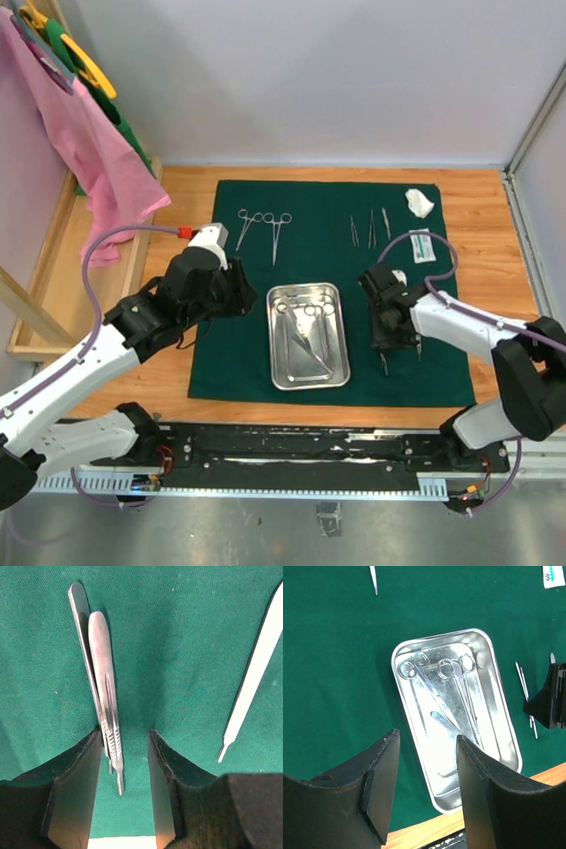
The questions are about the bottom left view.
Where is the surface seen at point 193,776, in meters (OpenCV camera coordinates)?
(0.017, 0.023, 0.077)

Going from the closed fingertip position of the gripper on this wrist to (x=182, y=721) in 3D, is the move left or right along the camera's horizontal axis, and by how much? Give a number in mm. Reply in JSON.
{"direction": "right", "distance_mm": 38}

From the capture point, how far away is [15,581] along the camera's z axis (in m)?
0.099

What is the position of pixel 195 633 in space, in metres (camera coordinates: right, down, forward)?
(0.028, -0.038, 0.119)

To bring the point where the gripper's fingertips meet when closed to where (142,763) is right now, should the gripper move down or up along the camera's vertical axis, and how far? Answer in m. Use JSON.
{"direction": "down", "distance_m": 0.022}

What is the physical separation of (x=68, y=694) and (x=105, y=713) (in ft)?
0.078

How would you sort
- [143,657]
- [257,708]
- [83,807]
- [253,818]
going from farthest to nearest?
[257,708]
[143,657]
[83,807]
[253,818]

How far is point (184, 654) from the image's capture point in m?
0.124

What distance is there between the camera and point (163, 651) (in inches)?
4.83

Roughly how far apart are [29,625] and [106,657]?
0.040 m

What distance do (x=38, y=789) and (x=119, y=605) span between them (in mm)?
89

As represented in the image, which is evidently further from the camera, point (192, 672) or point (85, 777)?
point (192, 672)

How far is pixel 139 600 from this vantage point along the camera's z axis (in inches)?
4.25

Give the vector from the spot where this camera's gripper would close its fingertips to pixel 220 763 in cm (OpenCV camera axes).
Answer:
(7.0, 2.4, 2.4)

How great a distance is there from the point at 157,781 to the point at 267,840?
2.71 inches

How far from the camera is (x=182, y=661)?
12.6cm

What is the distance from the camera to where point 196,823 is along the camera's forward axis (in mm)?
50

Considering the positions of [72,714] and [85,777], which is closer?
[85,777]

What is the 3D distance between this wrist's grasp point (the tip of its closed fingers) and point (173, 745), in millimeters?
36

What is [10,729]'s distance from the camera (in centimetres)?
14.1

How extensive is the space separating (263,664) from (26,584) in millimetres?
129

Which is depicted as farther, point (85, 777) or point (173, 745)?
point (173, 745)

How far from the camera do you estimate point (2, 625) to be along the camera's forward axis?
0.356 ft

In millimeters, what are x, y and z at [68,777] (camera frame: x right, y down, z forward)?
(-24, 23, 75)

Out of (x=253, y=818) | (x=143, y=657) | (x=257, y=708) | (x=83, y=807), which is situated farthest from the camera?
(x=257, y=708)

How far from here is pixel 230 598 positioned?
111mm
